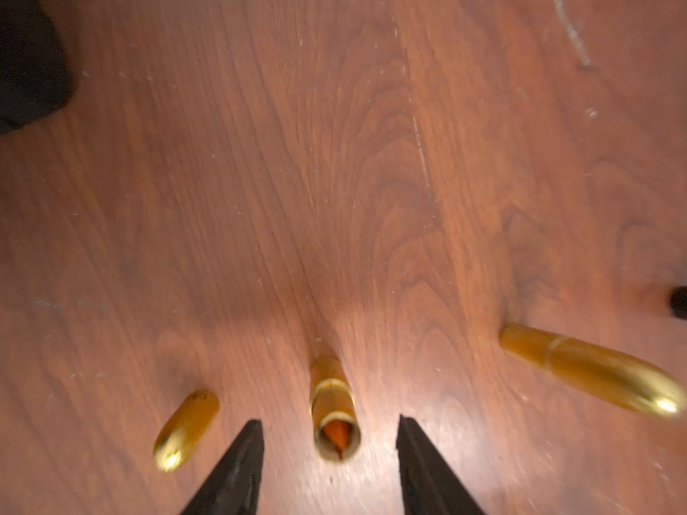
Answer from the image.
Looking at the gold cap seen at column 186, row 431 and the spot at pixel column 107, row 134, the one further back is the spot at pixel column 107, row 134.
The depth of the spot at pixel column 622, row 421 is eighteen centimetres.
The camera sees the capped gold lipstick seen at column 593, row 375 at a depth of twelve centimetres.
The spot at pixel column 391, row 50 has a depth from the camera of sixteen centimetres.
